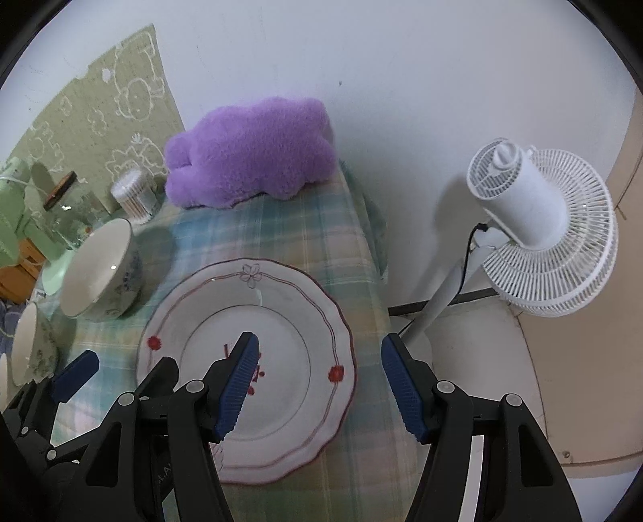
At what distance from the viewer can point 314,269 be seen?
0.232 m

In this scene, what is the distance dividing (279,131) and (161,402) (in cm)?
26.9

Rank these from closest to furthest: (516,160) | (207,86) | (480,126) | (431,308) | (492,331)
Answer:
(516,160), (207,86), (480,126), (431,308), (492,331)

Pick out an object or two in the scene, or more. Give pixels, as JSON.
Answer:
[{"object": "white standing fan", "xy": [543, 225]}]

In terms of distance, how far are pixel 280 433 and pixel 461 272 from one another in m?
0.378

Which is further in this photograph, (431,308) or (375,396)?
(431,308)

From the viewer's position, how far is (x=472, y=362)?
0.810m

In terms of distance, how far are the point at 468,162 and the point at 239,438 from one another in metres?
0.527

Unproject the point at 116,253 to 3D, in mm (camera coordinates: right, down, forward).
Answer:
(-237, -25, 217)

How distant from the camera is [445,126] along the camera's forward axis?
0.312 metres

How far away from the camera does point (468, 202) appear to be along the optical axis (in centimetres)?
45.5

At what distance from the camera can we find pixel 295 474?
13.6 cm

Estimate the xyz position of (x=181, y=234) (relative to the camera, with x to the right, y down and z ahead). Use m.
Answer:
(-0.178, -0.052, 0.279)

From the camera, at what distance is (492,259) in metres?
0.344

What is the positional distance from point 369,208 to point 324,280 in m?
0.218

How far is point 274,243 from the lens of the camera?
25.5 cm

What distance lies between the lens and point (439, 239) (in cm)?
56.0

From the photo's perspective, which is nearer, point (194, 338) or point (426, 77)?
point (194, 338)
